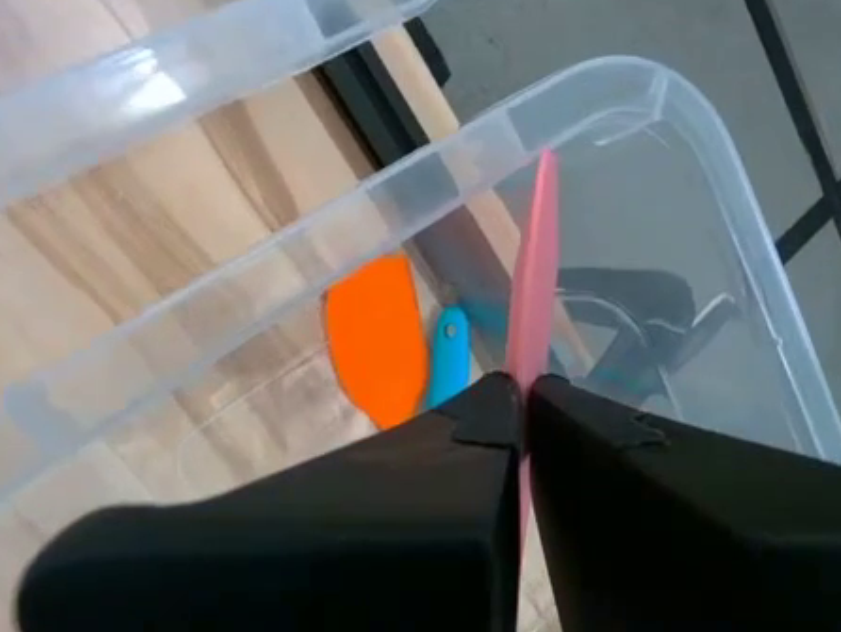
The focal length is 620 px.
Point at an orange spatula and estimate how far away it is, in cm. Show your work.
Pixel: (374, 323)
Edge pixels: (330, 354), (422, 335)
Size in pixels = sqrt((422 - 330)^2 + (354 - 335)^2) = 94 px
Real size: about 4.0 cm
Distance = focal length * real size / size in pixels = 620 * 4.0 / 94 = 26.4 cm
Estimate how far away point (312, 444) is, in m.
0.251
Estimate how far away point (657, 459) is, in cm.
6.3
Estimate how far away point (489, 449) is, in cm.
6.4
